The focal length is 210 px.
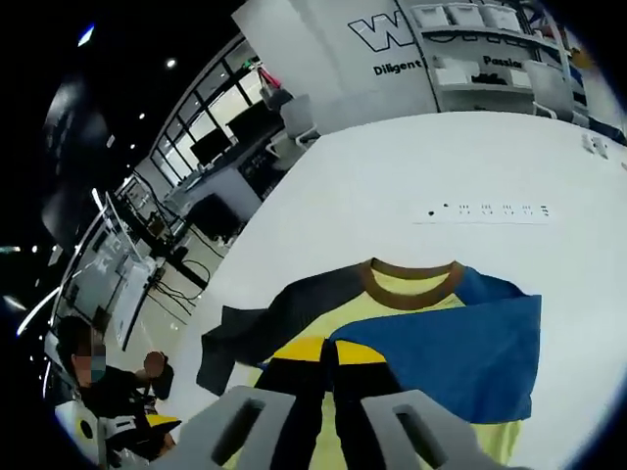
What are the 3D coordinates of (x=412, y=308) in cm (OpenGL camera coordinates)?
(10.5, -7.7, -22.4)

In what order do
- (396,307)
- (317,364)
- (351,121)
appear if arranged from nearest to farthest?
(317,364) < (396,307) < (351,121)

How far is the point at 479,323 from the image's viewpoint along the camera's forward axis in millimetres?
153

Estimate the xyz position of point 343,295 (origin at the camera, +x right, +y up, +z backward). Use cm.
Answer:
(2.5, -7.0, -28.2)

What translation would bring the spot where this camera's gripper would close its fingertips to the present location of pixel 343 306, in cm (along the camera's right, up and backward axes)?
(1.3, -2.8, -14.3)

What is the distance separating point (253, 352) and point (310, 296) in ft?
0.404

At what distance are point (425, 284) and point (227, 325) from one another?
28.5 centimetres

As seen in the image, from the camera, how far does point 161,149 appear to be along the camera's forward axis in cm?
391.3

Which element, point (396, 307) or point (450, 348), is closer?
point (450, 348)

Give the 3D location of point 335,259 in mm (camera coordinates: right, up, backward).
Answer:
(17, -25, -339)

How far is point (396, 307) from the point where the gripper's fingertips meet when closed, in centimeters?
13.3

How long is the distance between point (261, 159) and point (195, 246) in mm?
1884

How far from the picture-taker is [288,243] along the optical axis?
1.398 ft

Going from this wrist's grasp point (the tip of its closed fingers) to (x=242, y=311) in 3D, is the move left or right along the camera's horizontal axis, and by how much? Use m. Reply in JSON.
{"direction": "left", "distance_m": 0.141}

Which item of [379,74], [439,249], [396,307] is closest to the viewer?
[396,307]

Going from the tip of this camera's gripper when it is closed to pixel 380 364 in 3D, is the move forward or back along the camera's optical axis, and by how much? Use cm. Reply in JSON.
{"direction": "back", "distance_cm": 4.9}

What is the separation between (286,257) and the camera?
0.398 meters

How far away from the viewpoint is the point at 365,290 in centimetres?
27.2

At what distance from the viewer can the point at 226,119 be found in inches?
119.64

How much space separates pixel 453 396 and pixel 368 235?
0.273m

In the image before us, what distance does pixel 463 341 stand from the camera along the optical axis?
14.8cm

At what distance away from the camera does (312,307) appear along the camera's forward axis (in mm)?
288

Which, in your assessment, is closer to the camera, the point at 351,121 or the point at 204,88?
the point at 351,121

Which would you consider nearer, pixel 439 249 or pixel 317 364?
pixel 317 364

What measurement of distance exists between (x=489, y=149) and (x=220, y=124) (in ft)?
14.019

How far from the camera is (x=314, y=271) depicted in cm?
34.1

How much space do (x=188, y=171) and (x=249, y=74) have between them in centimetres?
325.4
